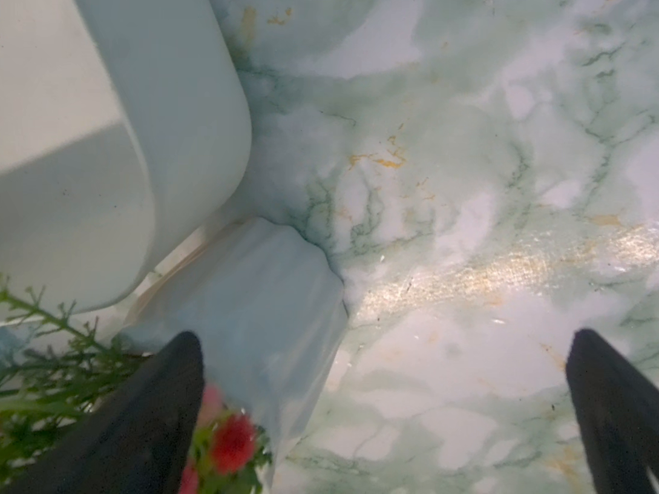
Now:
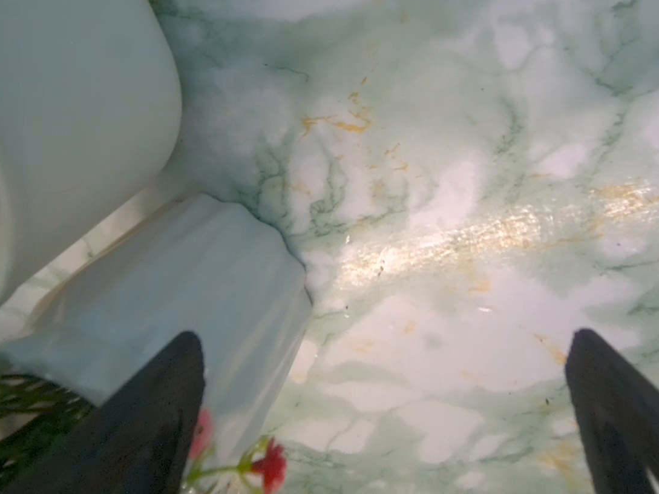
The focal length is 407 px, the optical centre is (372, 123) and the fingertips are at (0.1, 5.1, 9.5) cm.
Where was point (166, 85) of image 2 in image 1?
[243, 127]
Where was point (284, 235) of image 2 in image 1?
[327, 254]
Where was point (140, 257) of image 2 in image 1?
[218, 267]
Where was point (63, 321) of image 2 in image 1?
[164, 313]
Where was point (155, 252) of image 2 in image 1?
[228, 263]
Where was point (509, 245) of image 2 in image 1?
[518, 264]
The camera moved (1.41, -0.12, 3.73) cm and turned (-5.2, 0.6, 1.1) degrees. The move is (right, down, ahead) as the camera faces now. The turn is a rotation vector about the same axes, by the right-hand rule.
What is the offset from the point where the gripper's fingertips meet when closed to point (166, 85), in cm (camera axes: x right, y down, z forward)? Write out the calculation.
Match in image 1: (243, 127)
Lens distortion: small
With the camera's turn undone = (243, 127) rotated by (5.2, -0.6, -1.1) degrees = (238, 92)
Disparity in x = 238 - 166 = 72 px
Pixels from centre = 238 - 372 = -134 px
Depth = (focal length * move right - pixels from centre * move ahead) / disparity = (407 * 1.41 - (-134) * 3.73) / 72 = (573.87 - (-499.82)) / 72 = 1073.69 / 72 = 14.9 cm
Right of the camera = (x - centre x) * depth / focal length = (166 - 372) * 14.9 / 407 = -7.5 cm
Down from the camera = (y - centre y) * depth / focal length = (85 - 123) * 14.9 / 407 = -1.4 cm
From the fingertips = (right, down, depth) - fingertips = (-7.5, -1.4, 14.9) - (0.1, 5.1, 9.5) = (-7.6, -6.5, 5.4) cm
Would closing now pinch that exact spot? no
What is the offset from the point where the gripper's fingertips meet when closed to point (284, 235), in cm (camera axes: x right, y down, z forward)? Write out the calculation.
Match in image 1: (327, 254)
Lens distortion: small
With the camera's turn undone = (327, 254) rotated by (5.2, -0.6, -1.1) degrees = (326, 215)
Disparity in x = 326 - 284 = 42 px
Pixels from centre = 326 - 372 = -46 px
Depth = (focal length * move right - pixels from centre * move ahead) / disparity = (407 * 1.41 - (-46) * 3.73) / 42 = (573.87 - (-171.58)) / 42 = 745.45 / 42 = 17.7 cm
Right of the camera ~ -3.9 cm
Down from the camera ~ 4.6 cm
From the fingertips = (right, down, depth) - fingertips = (-3.9, 4.6, 17.7) - (0.1, 5.1, 9.5) = (-4.0, -0.5, 8.2) cm
Would closing now pinch that exact spot? no
